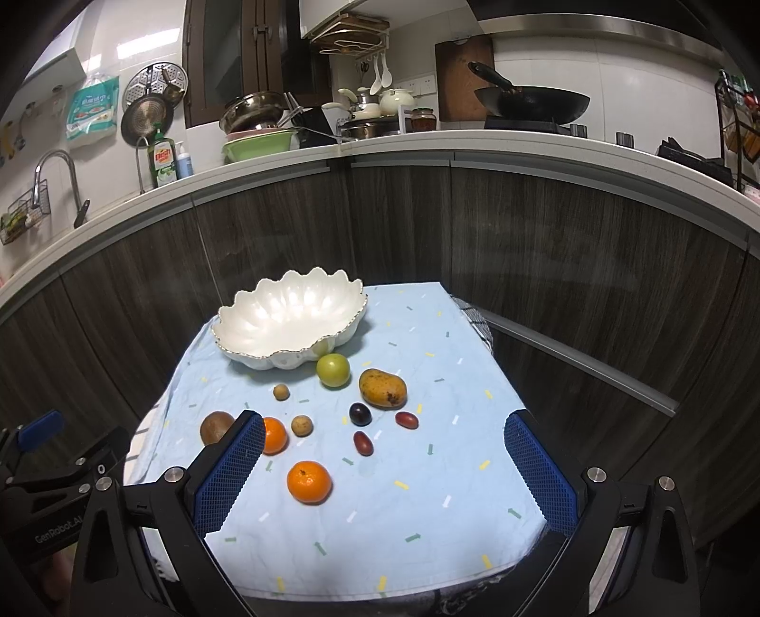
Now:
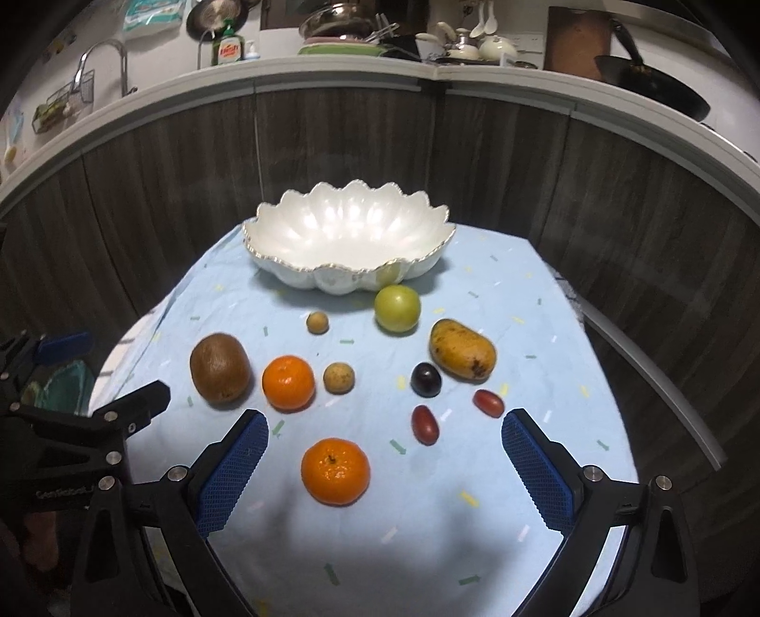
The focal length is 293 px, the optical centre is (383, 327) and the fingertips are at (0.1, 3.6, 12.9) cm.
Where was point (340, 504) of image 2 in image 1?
[315, 502]
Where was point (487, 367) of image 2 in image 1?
[398, 396]
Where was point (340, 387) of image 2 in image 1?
[303, 431]
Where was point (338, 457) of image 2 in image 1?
[306, 470]
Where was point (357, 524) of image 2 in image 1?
[330, 514]
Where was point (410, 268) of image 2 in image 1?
[336, 339]
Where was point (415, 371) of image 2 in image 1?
[350, 410]
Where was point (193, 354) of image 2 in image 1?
[202, 429]
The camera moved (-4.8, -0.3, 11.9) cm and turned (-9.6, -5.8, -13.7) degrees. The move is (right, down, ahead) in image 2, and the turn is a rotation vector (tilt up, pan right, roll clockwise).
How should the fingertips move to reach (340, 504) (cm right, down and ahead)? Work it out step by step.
Match in image 1: (315, 502)
Lens distortion: too large to triangulate
Depth by eye ≈ 16.4 cm
Right of the camera ≈ -2.8 cm
Down from the camera ≈ 11.5 cm
From the fingertips = (right, down, depth) - fingertips = (-2.8, 11.5, 16.4) - (0.1, 3.6, 12.9) = (-2.9, 7.9, 3.5) cm
Between the fingers? no
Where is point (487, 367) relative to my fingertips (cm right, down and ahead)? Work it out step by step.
Match in image 1: (398, 396)
Lens distortion: too large to triangulate
Depth by eye ≈ 23.9 cm
Right of the camera ≈ 8.8 cm
Down from the camera ≈ 3.4 cm
From the fingertips = (right, down, depth) - fingertips = (8.8, 3.4, 23.9) - (0.1, 3.6, 12.9) = (8.7, -0.2, 11.0) cm
Between the fingers? no
